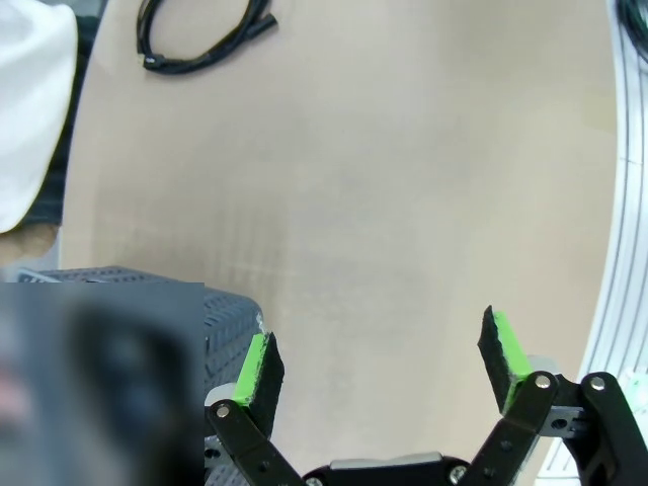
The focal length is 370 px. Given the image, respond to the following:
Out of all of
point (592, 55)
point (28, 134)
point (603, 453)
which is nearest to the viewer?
point (603, 453)

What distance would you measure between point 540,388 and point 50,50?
537 millimetres

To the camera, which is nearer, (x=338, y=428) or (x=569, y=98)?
(x=569, y=98)

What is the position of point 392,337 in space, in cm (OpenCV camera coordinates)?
(5.8, 7.6, 30.8)

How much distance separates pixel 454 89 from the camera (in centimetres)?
28.0

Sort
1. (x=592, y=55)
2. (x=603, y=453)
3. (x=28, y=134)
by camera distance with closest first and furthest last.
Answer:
1. (x=603, y=453)
2. (x=592, y=55)
3. (x=28, y=134)

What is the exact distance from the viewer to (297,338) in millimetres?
326

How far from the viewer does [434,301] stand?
298 millimetres

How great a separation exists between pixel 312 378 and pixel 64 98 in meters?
0.442

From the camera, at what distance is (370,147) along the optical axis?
0.983 feet

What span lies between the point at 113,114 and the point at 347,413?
0.407 metres

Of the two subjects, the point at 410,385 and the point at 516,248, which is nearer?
the point at 516,248

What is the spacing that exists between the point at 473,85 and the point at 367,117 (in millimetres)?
98

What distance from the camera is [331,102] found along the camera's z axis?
0.303m

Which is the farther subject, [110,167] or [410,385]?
[110,167]

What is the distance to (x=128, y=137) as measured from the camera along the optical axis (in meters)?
0.352

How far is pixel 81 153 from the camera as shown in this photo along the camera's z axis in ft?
1.212

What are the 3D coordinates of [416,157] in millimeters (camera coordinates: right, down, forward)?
(76, -76, 292)

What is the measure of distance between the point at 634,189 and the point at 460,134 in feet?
1.026

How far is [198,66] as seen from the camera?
31.6 centimetres

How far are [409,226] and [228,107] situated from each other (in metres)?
0.200

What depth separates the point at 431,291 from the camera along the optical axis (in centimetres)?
29.8

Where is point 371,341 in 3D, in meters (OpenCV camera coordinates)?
(0.040, 0.081, 0.312)
